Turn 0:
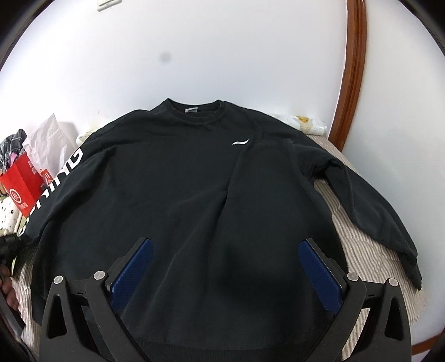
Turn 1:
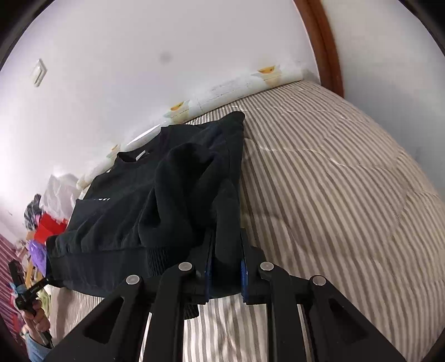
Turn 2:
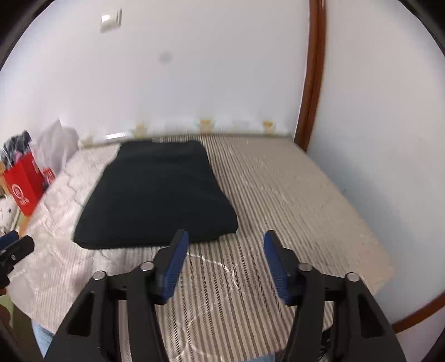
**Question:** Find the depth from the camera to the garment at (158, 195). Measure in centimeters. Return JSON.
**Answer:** {"value_cm": 26.2}

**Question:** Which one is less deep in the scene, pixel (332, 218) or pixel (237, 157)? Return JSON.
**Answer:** {"value": "pixel (332, 218)"}

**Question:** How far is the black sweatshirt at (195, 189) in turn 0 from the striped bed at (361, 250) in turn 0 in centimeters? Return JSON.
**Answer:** {"value_cm": 32.6}

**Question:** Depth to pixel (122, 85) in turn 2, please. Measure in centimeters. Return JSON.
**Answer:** {"value_cm": 47.5}

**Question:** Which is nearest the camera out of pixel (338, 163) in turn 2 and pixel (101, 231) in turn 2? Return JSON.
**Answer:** {"value": "pixel (101, 231) in turn 2"}

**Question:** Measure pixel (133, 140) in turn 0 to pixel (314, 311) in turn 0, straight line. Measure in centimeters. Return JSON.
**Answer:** {"value_cm": 53.7}

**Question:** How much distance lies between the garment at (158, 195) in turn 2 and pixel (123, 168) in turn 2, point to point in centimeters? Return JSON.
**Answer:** {"value_cm": 11.6}

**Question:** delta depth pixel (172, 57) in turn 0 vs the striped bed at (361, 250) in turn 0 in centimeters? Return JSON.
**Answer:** {"value_cm": 14.3}

